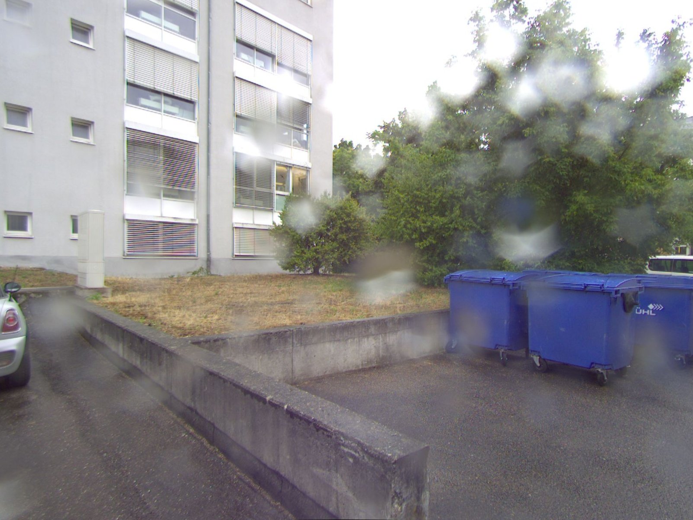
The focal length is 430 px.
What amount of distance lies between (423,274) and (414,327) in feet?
17.1

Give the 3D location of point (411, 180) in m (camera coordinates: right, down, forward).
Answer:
(1.88, -2.22, 12.33)

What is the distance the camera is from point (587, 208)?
31.7 feet

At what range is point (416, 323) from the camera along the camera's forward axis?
6607 millimetres

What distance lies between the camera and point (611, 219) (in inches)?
457

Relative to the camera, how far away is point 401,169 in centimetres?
1270

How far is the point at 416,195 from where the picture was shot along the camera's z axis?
12448 mm

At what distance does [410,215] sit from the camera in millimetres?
12432

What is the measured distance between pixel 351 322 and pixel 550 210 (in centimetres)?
807

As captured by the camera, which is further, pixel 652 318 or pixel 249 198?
pixel 249 198

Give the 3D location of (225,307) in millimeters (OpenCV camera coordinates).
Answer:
(-1912, 720, 6715)

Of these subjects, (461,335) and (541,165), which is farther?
(541,165)

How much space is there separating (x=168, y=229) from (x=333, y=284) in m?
8.19

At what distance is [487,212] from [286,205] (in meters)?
7.83

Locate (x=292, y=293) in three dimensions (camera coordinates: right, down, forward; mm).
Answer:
(-1186, 701, 9329)

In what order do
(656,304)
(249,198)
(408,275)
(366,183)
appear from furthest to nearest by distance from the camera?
(366,183)
(249,198)
(408,275)
(656,304)

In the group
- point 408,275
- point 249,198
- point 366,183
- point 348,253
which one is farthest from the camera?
point 366,183

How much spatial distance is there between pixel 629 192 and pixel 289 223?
35.4ft

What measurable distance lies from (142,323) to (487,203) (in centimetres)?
1015

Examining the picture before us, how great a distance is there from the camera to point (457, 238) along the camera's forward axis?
11.3 m

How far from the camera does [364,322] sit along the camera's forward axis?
585cm

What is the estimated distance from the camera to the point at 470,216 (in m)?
12.2

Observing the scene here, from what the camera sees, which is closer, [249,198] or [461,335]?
[461,335]
